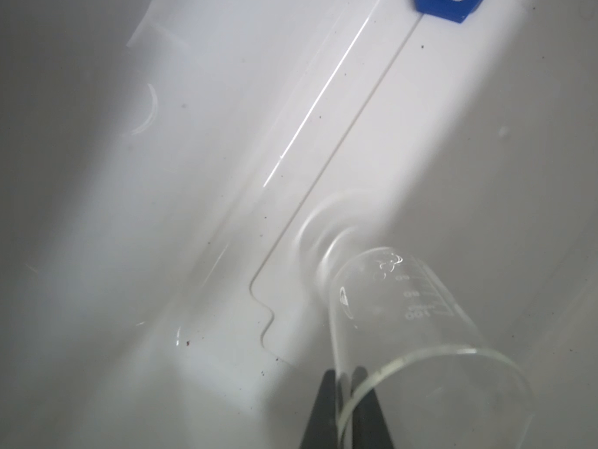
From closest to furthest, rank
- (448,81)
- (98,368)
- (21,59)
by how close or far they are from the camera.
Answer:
(448,81)
(21,59)
(98,368)

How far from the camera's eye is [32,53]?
15.9cm

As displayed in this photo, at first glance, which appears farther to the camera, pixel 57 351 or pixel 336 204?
pixel 57 351

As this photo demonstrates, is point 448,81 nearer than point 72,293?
Yes

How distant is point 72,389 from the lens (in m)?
0.184

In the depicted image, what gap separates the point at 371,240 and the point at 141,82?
0.134 metres

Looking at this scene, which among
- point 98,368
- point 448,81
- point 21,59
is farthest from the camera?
point 98,368

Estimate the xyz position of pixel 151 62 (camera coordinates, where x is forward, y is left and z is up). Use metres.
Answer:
(0.151, 0.068, 0.072)

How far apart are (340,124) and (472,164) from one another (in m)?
0.071

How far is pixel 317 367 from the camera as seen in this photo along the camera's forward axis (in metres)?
0.165

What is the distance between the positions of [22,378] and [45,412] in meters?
0.022

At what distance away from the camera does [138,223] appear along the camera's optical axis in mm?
164

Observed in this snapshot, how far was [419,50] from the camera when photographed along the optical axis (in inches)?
5.30

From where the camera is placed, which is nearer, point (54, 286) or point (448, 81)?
point (448, 81)

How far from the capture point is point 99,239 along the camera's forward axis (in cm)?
16.8

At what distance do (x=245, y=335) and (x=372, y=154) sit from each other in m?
0.113

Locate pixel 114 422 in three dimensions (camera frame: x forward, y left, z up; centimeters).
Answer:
(18.4, 10.1, -10.3)

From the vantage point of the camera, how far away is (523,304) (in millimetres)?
148

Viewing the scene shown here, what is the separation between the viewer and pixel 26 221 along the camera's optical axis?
0.172 m

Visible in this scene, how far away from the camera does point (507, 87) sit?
13.3cm

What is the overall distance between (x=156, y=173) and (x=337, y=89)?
0.322ft

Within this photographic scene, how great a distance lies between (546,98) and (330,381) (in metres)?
0.163

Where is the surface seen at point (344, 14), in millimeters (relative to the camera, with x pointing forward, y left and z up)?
(135, -22, 93)
